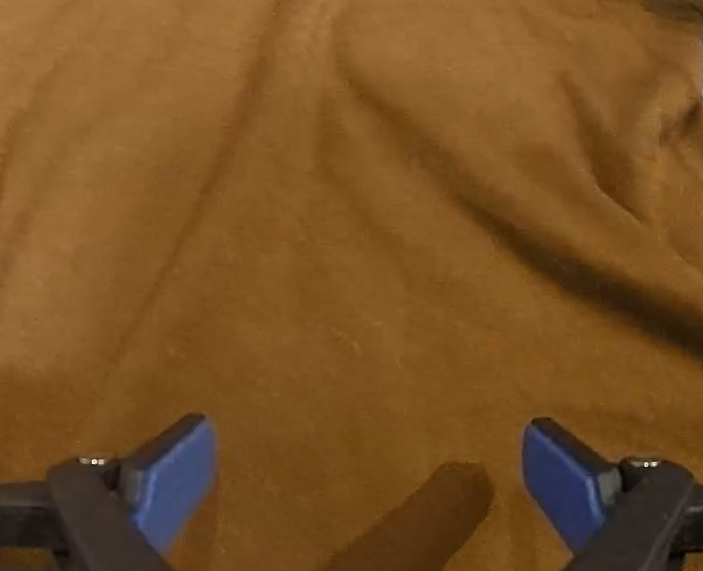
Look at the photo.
Operator: The point seen at x=288, y=123 — depth?
Robot: around 21.8 centimetres
Operator: Which is nearer to the camera, would you say: the point at x=202, y=506 or the point at x=303, y=48?
Robot: the point at x=202, y=506
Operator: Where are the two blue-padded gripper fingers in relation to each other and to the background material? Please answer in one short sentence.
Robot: The two fingers are on opposite sides of the view, in front of the brown cloth.
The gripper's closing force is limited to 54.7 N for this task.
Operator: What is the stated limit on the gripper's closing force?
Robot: 54.7 N
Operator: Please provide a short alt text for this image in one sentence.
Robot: An open gripper with blue pads is positioned over a wrinkled brown cloth.
Operator: Work out how far the point at x=91, y=16 is from the camera's viewpoint.
Robot: around 22.4 centimetres
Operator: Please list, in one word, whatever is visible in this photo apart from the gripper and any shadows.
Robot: Fabric
Operator: I'd like the distance from the camera to the point at x=599, y=547.
Robot: around 7.4 centimetres
